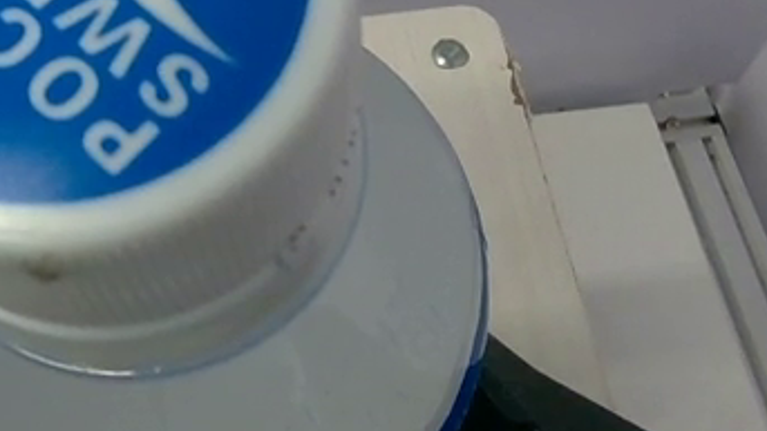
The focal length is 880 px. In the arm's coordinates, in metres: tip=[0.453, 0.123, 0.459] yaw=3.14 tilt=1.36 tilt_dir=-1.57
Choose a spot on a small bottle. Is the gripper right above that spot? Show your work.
Small bottle: pixel (193, 284)
Going straight down, the gripper lands at: (232, 310)
Error right in the picture ≈ 0.005 m (measured parallel to the ground, though from here the point appears left of the landing spot)
Error up in the picture ≈ -0.029 m (measured parallel to the ground, though from here the point appears above the landing spot)
Picture right, in the arm's axes = (cos(yaw), sin(yaw)) = (cos(3.14), sin(3.14)) = (-1.000, 0.002)
Picture up, in the arm's axes = (-sin(yaw), cos(yaw)) = (-0.002, -1.000)
Move = error right × picture right + error up × picture up = 0.005 × (-1.000, 0.002) + (-0.029) × (-0.002, -1.000) = (-0.005, 0.029) m
New position = tip + move = (0.453, 0.123) + (-0.005, 0.029) = (0.448, 0.152) m
Distance to move = √((-0.005)² + 0.029²) = 0.029 m
Lined up (within 0.02 m)? 0.029 ≥ 0.02, so no
